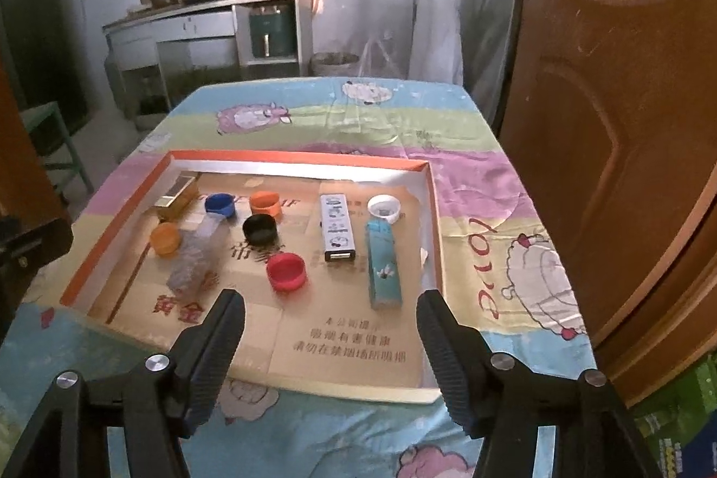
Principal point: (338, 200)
Can you work out the 3D position of the teal lighter relative to the camera? Please use x right, y down, z forward and give the numbers in millimetres.
(39, 64, 237)
